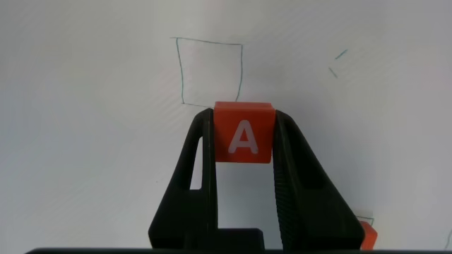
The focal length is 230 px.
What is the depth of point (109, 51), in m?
0.172
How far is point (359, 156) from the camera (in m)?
0.185
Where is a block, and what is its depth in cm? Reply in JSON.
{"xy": [244, 132], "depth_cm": 11.2}
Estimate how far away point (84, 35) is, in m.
0.170
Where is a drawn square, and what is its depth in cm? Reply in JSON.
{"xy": [210, 72], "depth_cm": 17.3}
